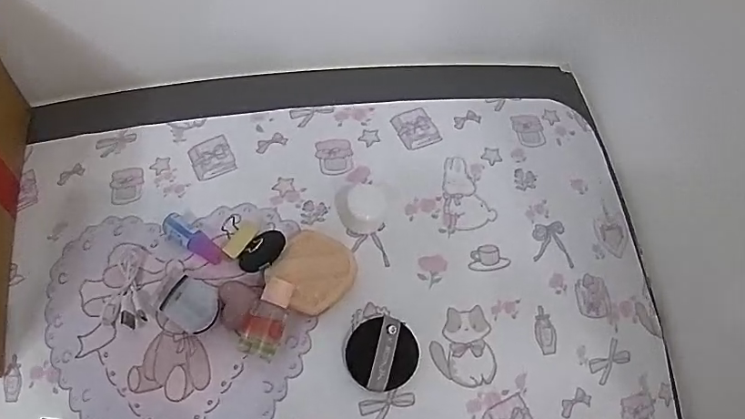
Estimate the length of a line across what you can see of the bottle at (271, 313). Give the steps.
True size ≈ 6.0 cm
Endpoints: (252, 354), (288, 281)
Size in pixels = √((288 - 252)² + (354 - 281)²) = 81 px
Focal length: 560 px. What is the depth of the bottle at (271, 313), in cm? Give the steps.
Distance from the camera = focal length × true size / size in pixels = 560 × 6.0 / 81 = 41.5 cm
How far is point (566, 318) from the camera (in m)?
0.426
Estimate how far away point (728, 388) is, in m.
0.329
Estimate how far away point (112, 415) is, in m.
0.402
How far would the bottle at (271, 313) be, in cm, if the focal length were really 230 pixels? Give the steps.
Distance from the camera = focal length × true size / size in pixels = 230 × 6.0 / 81 = 17.0 cm
